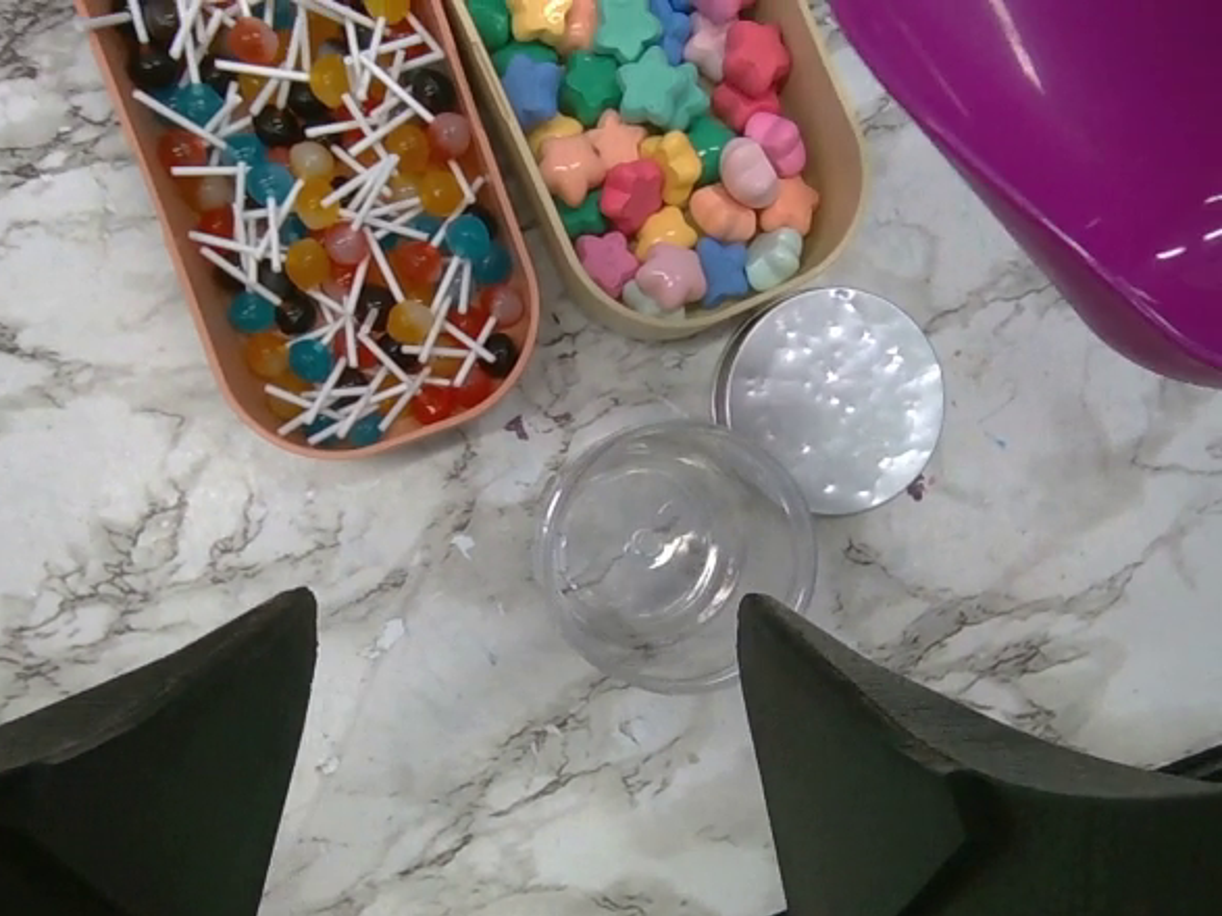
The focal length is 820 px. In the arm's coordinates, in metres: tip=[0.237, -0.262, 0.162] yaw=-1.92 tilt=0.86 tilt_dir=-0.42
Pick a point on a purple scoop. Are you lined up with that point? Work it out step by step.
Purple scoop: pixel (1077, 109)
Spot straight below the gripper: (510, 553)
Offset right in the picture ≈ 0.093 m
Offset up in the picture ≈ 0.088 m
Picture right, in the arm's axes = (cos(yaw), sin(yaw)) = (cos(-1.92), sin(-1.92)) = (-0.342, -0.940)
Picture up, in the arm's axes = (-sin(yaw), cos(yaw)) = (0.940, -0.342)
Move = offset right × picture right + offset up × picture up = 0.093 × (-0.342, -0.940) + 0.088 × (0.940, -0.342) = (0.051, -0.118) m
Target = tip + move = (0.237, -0.262) + (0.051, -0.118) = (0.288, -0.380) m
Distance to move = √(0.051² + (-0.118)²) = 0.129 m
Lined up (within 0.02 m)? 0.129 ≥ 0.02, so no
